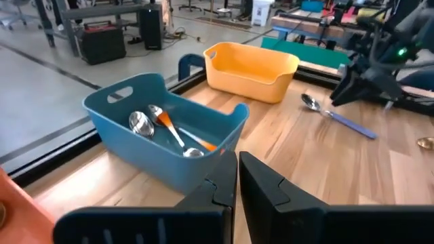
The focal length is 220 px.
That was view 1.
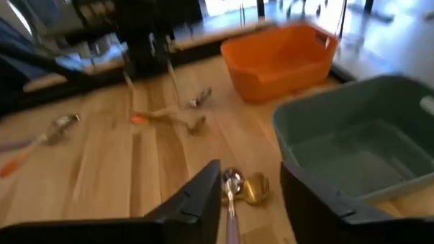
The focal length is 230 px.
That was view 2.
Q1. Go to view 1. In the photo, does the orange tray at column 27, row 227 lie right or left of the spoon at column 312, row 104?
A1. left

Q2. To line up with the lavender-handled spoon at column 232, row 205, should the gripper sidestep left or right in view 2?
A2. left

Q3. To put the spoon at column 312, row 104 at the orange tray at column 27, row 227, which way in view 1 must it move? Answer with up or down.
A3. down

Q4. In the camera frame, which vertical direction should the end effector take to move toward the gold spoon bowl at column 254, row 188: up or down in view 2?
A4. down

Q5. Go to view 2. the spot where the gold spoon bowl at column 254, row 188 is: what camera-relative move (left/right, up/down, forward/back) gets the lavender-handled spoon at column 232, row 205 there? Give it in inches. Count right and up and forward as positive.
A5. 1.1, 0.9, -0.1

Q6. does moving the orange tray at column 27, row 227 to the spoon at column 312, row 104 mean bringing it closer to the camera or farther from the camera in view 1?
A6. farther

